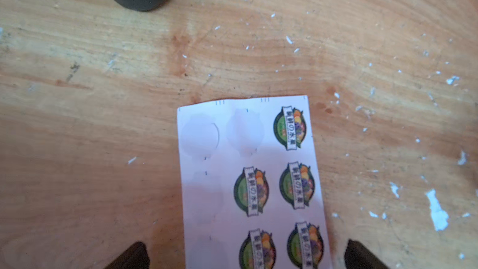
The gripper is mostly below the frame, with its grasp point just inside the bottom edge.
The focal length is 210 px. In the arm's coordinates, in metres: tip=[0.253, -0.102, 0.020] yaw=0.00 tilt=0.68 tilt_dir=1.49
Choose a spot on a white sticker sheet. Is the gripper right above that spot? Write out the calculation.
White sticker sheet: pixel (201, 206)
Going straight down, the gripper lands at: (243, 246)
Gap right in the image ~ -0.022 m
Gap up in the image ~ 0.018 m
Image right, in the arm's axes = (cos(yaw), sin(yaw)) = (cos(0.00), sin(0.00)) = (1.000, 0.000)
Image up, in the arm's axes = (-sin(yaw), cos(yaw)) = (0.000, 1.000)
Move = gap right * image right + gap up * image up = -0.022 * (1.000, 0.000) + 0.018 * (0.000, 1.000) = (-0.022, 0.018) m
Target = tip + move = (0.253, -0.102) + (-0.022, 0.018) = (0.231, -0.084) m
Distance to move = sqrt((-0.022)**2 + 0.018**2) = 0.028 m
Lined up (within 0.02 m)? 0.028 >= 0.02, so no
